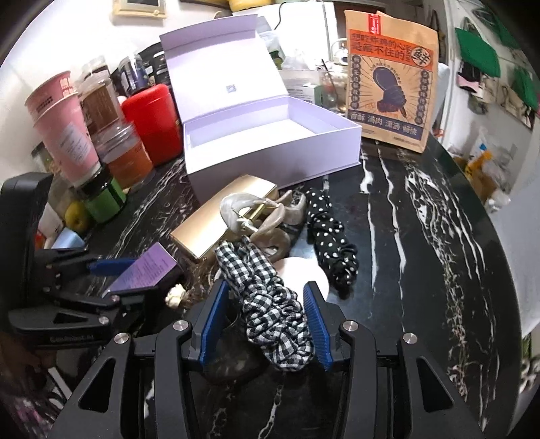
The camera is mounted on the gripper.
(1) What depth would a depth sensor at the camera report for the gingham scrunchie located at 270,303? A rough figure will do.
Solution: 102 mm
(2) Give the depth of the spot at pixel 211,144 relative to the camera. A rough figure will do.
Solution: 365 mm
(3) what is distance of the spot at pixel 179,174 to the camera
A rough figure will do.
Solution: 317 mm
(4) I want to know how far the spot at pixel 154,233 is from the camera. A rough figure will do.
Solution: 230 mm
